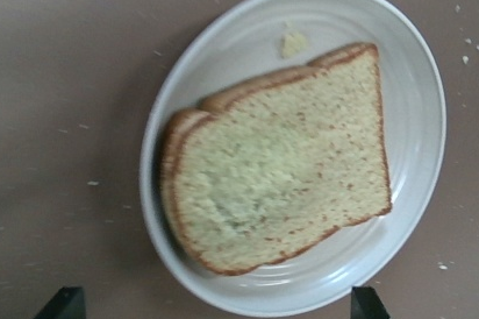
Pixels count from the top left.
**How far must the arm move sideways so the gripper is aligned with the plate at column 419, row 133? Roughly is fine. Spell it out.**
twelve centimetres to the right

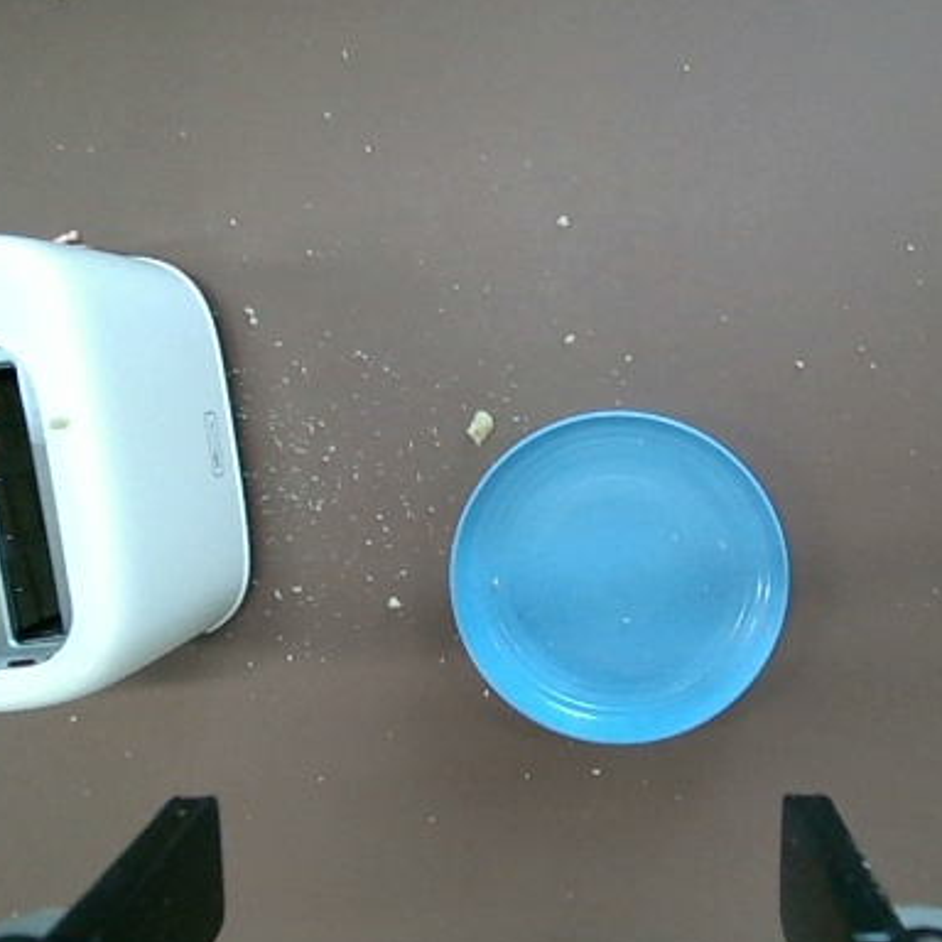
**How far must the arm move sideways so the gripper is aligned with the blue plate at column 619, row 577? Roughly is fine. Spell it out.**
four centimetres to the right

